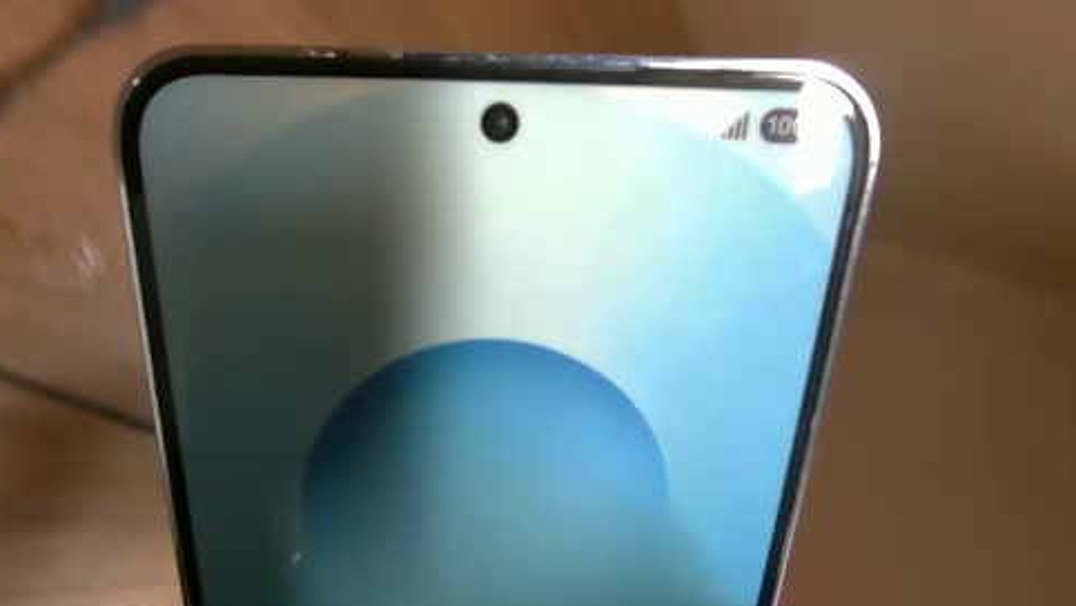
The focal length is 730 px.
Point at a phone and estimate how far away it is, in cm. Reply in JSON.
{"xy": [491, 257], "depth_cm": 7.2}
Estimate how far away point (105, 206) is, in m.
0.30
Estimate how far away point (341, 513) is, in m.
0.08
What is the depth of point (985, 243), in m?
0.76
